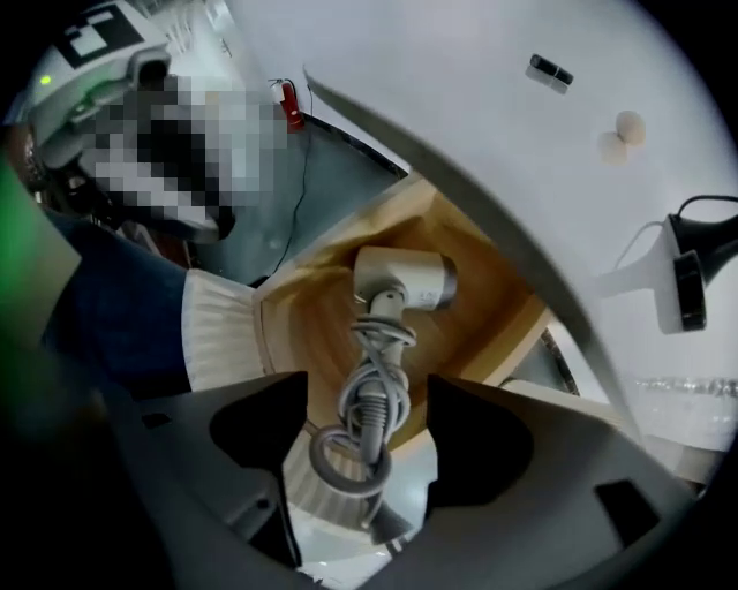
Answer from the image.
From the lens, the surface at (230, 331) is about 132 millimetres away.
By my estimate, the grey-white hair dryer @ (400, 281) is 186 millimetres from the camera.
From the open wooden drawer @ (490, 333) to the grey-white hair dryer @ (400, 281) it is 147 millimetres.
The photo places the open wooden drawer @ (490, 333) at a depth of 204 millimetres.
The distance from the camera to the surface at (247, 279) is 928 millimetres.
Measured from the camera, the surface at (314, 353) is 237 millimetres away.
The range from the camera to the surface at (480, 255) is 234 millimetres.
The scene depth at the surface at (299, 146) is 1071 millimetres.
